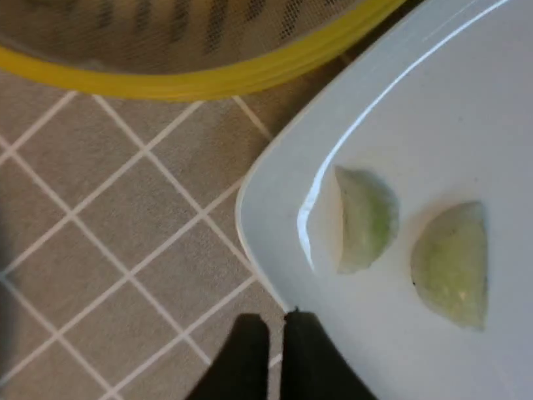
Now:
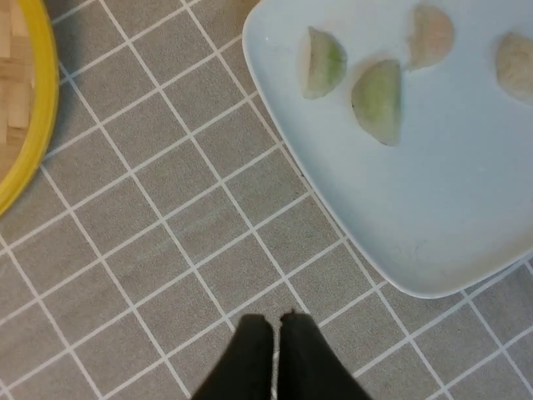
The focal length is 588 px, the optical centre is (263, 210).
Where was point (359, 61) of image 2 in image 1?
[418, 210]
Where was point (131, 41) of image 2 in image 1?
[75, 213]
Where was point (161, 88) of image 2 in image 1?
[132, 275]
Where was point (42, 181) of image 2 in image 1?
out of view
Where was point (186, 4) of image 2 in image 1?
[144, 147]
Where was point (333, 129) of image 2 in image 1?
[385, 312]
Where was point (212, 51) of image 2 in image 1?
[196, 213]
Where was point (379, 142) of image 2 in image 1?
[455, 324]
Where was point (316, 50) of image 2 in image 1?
[350, 207]
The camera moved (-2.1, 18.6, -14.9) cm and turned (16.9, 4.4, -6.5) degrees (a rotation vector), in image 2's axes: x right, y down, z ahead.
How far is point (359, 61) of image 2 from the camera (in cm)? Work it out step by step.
Match in image 1: (418, 210)
Lens distortion: small
Corrected for the turn = (418, 210) rotated by (-16.9, -4.4, 6.5) degrees = (366, 403)
Shift in y = 403 - 61 = 342 px
Pixels from centre = 403 - 210 = 193 px
Depth = (focal length * move down - pixels from centre * move ahead) / shift = (588 * 18.6 - 193 * (-14.9)) / 342 = (10936.8 - (-2875.7)) / 342 = 13812.5 / 342 = 40.4 cm
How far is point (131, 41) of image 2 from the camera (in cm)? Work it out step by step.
Match in image 1: (75, 213)
Lens distortion: small
Corrected for the turn = (75, 213) rotated by (-16.9, -4.4, 6.5) degrees = (5, 368)
Shift in y = 368 - 41 = 327 px
Pixels from centre = 368 - 210 = 158 px
Depth = (focal length * move down - pixels from centre * move ahead) / shift = (588 * 18.6 - 158 * (-14.9)) / 327 = (10936.8 - (-2354.2)) / 327 = 13291 / 327 = 40.6 cm
